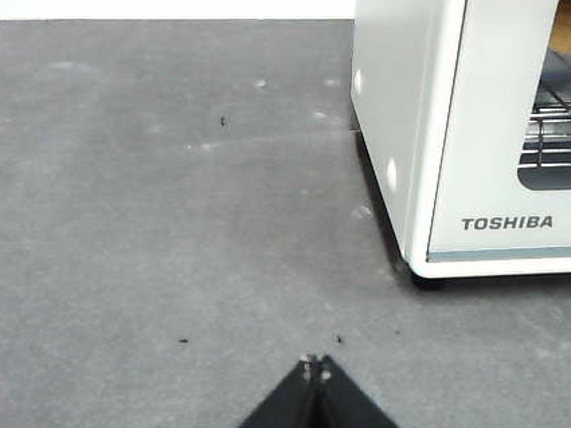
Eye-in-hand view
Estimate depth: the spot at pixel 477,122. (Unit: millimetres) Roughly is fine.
Roughly 235 mm.
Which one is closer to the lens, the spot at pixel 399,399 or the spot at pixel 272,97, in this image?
The spot at pixel 399,399 is nearer.
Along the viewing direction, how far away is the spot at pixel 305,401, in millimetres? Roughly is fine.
It's roughly 104 mm from the lens.
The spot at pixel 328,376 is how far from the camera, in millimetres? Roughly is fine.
Roughly 115 mm.
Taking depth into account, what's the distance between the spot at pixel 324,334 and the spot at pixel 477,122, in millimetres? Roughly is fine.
Best guess: 116 mm.
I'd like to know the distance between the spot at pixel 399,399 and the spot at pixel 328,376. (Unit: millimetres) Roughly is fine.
The distance is about 144 mm.
